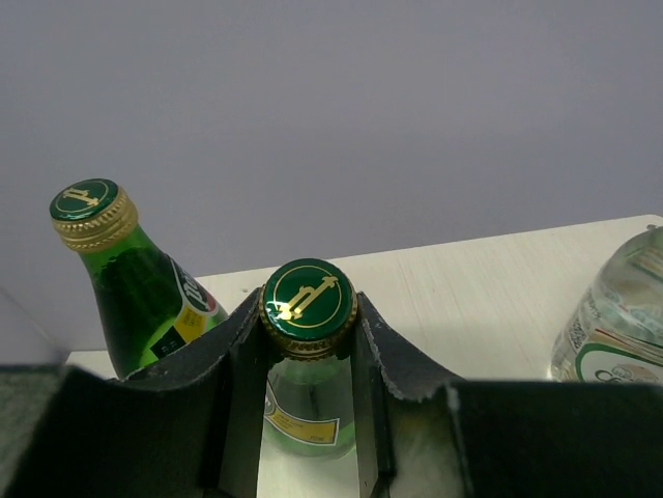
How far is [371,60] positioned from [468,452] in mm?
388

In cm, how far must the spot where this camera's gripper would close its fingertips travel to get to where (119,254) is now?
8.1

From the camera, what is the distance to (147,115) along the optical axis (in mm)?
408

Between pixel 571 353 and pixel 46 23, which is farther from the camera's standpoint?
pixel 46 23

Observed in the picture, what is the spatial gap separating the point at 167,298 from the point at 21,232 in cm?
47.9

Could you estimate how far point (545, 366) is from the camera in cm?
28.9

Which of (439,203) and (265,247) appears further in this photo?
(265,247)

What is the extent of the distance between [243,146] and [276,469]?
1.028 feet

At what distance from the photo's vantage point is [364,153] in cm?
44.1

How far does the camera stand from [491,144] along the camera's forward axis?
0.433m

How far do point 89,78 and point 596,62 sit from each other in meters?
0.473

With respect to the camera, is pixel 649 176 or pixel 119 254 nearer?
pixel 119 254

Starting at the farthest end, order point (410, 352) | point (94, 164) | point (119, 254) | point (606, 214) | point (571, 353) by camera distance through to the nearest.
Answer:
point (606, 214) > point (94, 164) > point (571, 353) > point (119, 254) > point (410, 352)

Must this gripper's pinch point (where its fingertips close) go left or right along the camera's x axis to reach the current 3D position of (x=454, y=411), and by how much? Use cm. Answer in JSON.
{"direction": "right", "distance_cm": 1.7}

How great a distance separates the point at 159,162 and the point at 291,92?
0.172 m

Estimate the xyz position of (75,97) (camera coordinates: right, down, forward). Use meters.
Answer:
(-0.249, -0.151, 0.392)

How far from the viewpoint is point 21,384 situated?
0.107 feet

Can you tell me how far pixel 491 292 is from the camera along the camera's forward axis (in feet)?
1.105

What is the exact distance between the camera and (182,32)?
1.150 feet

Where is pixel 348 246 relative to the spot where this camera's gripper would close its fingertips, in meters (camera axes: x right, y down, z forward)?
(0.031, -0.025, 0.395)

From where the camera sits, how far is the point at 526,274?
34.6 centimetres

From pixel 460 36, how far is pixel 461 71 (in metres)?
0.031

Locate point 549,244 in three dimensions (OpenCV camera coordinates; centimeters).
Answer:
(20.2, -0.7, 37.0)

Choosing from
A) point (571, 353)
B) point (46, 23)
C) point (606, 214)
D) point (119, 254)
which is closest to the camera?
point (119, 254)

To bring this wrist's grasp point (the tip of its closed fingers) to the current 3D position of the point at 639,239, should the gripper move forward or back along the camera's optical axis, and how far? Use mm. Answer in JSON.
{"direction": "forward", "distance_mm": 56}

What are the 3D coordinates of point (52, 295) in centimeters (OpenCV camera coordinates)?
(-42.9, 6.7, 62.0)

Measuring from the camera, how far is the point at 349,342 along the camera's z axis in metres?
0.127
